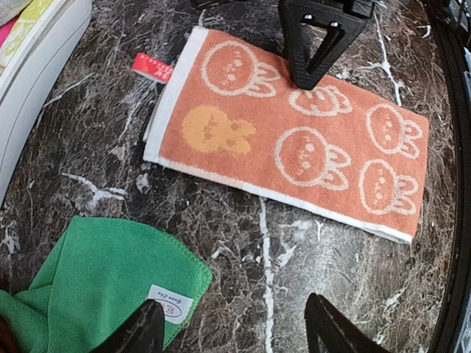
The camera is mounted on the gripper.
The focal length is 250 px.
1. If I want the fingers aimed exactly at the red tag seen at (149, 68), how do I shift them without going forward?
About 3.1 in left and 3.7 in up.
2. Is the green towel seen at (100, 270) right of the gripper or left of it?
For the green towel seen at (100, 270), it's left.
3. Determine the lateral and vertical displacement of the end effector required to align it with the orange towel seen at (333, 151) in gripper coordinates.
Move the gripper 3.3 in right and 1.0 in up.
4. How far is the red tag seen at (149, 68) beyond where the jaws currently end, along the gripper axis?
Roughly 7.0 in ahead of the tips.
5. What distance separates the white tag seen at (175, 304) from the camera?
Maybe 6.8 in.
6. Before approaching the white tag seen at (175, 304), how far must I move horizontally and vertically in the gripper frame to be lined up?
To line the gripper up with the white tag seen at (175, 304) in its own frame, it should move 1.7 in left and 2.9 in down.
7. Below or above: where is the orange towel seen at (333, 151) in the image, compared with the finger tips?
In the image, the orange towel seen at (333, 151) is above the finger tips.
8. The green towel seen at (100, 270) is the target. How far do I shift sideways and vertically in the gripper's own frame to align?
In the gripper's own frame, pointing the fingers straight at the green towel seen at (100, 270) calls for a shift of 4.1 in left and 1.9 in down.
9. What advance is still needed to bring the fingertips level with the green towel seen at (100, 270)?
Around 2.5 in forward.
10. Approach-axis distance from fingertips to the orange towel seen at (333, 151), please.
Estimated 5.1 in.
